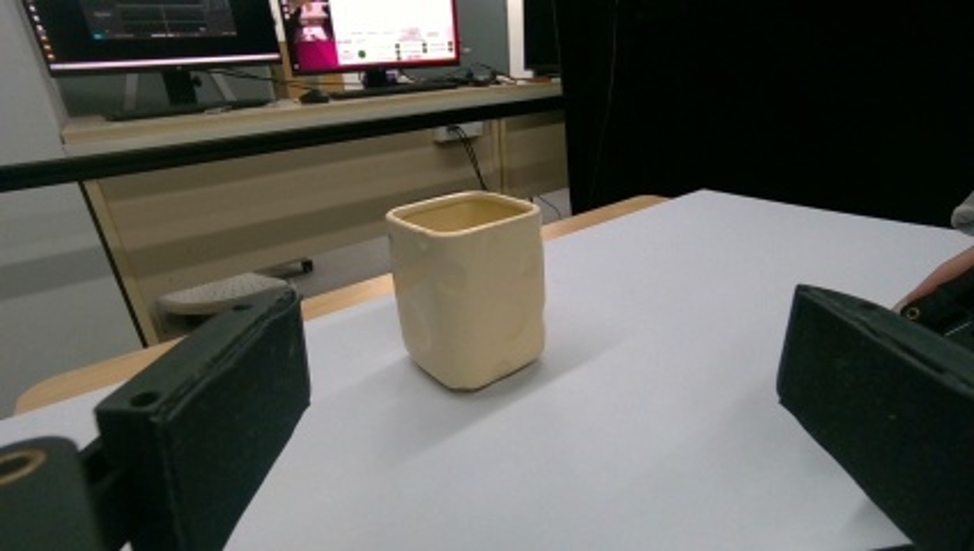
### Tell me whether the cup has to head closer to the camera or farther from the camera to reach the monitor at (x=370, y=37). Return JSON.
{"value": "farther"}

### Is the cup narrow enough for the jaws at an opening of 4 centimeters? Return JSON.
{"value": false}

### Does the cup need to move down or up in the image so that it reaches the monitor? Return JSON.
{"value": "up"}

